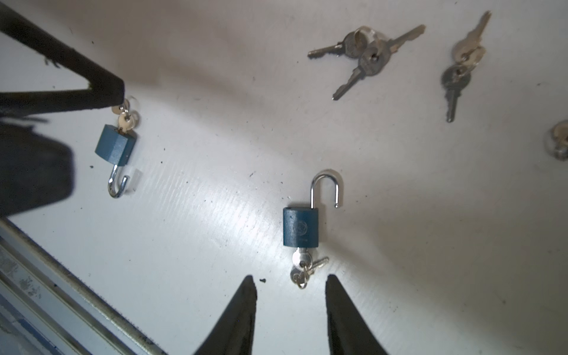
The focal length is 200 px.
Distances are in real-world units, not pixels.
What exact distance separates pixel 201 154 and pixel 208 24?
0.095m

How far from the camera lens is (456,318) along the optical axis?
127mm

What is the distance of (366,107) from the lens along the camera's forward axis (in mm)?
135

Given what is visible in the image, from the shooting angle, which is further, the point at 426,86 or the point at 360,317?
the point at 426,86

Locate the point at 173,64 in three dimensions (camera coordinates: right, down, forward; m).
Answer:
(-0.096, -0.083, 0.162)

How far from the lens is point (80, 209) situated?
0.183 m

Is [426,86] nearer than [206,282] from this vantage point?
Yes

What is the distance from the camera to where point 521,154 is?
11.9 centimetres

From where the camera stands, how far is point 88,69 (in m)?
0.115

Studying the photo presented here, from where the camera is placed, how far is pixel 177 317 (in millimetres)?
165

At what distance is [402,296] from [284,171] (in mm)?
112

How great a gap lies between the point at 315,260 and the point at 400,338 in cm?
7.2

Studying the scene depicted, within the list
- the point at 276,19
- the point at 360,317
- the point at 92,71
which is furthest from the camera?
the point at 276,19

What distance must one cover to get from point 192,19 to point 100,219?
0.593ft

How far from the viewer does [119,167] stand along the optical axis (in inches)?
6.80

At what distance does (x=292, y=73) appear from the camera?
14.4 centimetres

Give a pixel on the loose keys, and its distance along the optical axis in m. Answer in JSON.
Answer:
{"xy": [368, 57], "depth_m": 0.131}

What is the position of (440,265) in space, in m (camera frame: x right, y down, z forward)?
(0.096, 0.056, 0.128)
